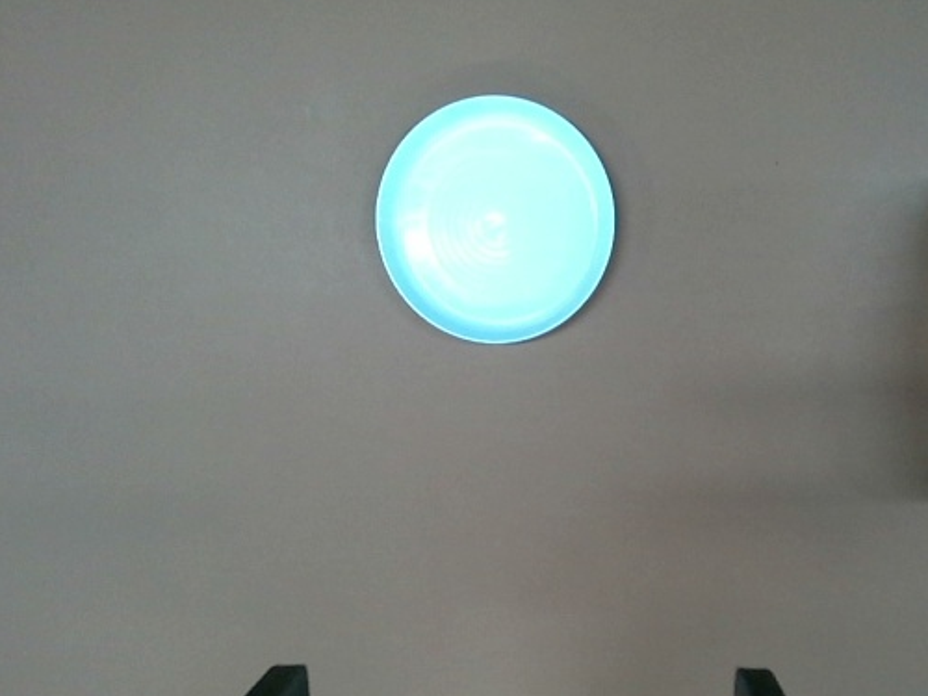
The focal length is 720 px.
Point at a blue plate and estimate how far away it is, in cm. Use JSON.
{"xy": [496, 197], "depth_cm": 55.8}
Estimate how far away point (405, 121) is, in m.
0.56
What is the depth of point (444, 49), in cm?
54.7
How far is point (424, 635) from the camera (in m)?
0.64
